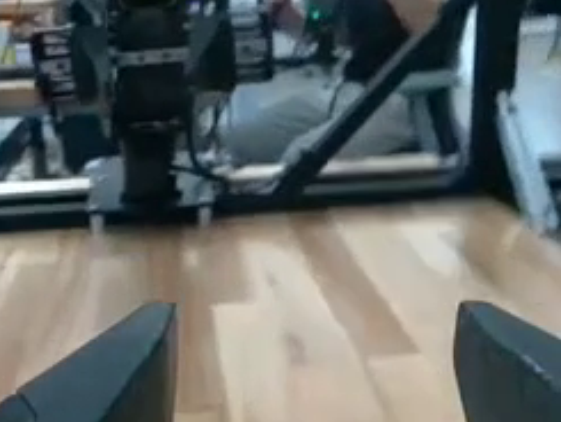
**Question:** Estimate how far from the lens point (x=356, y=225) is.
**Answer:** about 737 mm

**Question:** What is the depth value of point (x=314, y=159)?
**Answer:** about 772 mm

**Question:** How much further away from here is point (x=282, y=310) than point (x=67, y=395)?
**Answer:** about 488 mm

**Question:** How far is point (x=314, y=159) from point (x=539, y=391)?
**Answer:** about 695 mm

**Question:** From this vantage point, how far off is point (x=209, y=317)?
**Answer:** about 555 mm

**Question:** Tell me how far it is between point (x=131, y=63) and point (x=209, y=317).
**Answer:** about 202 mm

